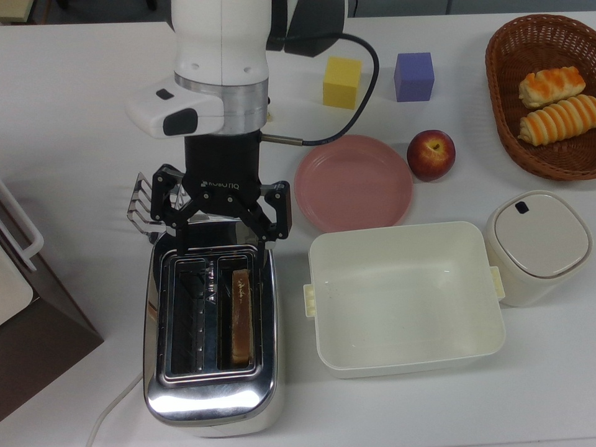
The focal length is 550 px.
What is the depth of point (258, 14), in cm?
47.8
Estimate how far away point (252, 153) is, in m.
0.553
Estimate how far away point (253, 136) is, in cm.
54.6
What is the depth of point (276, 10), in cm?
54.9
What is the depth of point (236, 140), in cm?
53.3
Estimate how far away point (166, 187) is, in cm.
58.5
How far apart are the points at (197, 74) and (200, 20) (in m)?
0.048
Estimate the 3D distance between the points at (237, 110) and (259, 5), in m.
0.093
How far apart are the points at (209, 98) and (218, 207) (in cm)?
13.7
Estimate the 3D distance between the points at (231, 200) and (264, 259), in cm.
8.5
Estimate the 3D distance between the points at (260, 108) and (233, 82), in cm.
4.2
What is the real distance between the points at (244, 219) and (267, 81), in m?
0.149
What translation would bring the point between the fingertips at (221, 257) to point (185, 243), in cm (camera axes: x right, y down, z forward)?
-4.2, -1.6, -0.2
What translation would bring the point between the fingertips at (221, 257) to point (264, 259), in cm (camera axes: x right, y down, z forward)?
5.1, 0.1, -1.3
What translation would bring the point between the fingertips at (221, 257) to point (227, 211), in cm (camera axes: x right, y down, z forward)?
1.5, -5.3, -4.3
